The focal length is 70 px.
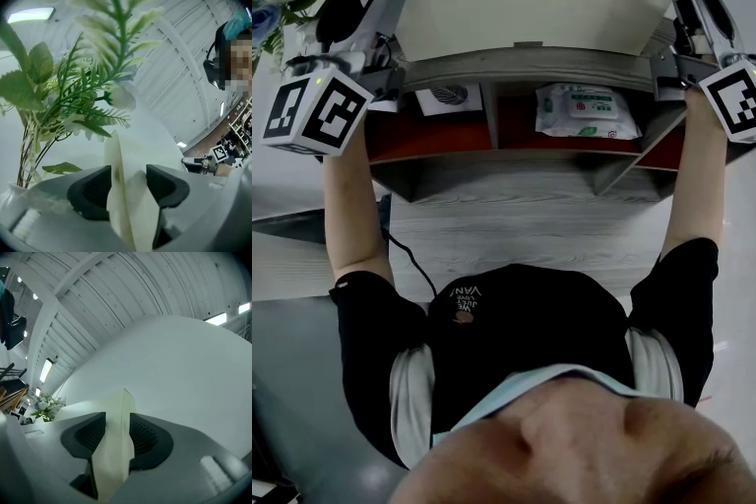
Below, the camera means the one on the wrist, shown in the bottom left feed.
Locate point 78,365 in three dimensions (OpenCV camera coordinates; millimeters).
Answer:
(-1026, -289, 1418)

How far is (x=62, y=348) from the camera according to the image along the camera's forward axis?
1.302 meters

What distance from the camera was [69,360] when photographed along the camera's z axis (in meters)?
1.531

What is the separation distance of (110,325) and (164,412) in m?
1.462

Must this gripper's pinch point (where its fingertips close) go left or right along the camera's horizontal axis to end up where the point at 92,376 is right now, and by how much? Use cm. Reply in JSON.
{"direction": "left", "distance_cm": 22.3}

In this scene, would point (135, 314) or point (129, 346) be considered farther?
point (135, 314)

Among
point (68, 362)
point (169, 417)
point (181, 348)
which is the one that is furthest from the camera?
point (68, 362)

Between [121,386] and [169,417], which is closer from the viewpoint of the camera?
[169,417]

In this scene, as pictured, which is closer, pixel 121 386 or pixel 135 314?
pixel 121 386

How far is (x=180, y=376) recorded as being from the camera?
17.3 centimetres

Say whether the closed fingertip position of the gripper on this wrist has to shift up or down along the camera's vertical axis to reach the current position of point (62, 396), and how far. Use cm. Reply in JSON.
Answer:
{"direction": "down", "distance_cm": 18.7}

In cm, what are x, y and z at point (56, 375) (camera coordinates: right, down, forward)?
(-225.2, -8.5, 180.6)

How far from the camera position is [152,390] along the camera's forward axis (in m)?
0.197

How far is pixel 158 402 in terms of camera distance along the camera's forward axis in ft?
0.552

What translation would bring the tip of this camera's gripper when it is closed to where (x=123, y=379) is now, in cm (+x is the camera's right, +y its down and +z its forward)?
(1.0, -4.7, 18.8)

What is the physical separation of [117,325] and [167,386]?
1382mm

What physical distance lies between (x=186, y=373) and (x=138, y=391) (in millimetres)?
142

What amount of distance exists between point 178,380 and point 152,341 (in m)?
0.267

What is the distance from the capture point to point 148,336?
41.7 cm

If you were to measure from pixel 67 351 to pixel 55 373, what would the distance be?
3.515 ft

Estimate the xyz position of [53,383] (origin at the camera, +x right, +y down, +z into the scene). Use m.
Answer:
(-2.741, 0.208, 2.048)

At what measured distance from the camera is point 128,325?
3.782 feet

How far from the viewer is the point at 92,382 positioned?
1.468 feet

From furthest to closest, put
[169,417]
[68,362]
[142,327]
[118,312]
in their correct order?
[68,362] → [118,312] → [142,327] → [169,417]

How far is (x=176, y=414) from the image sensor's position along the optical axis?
131 mm

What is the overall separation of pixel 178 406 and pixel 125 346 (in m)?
0.502

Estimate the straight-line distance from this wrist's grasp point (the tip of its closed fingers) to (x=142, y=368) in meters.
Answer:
0.204
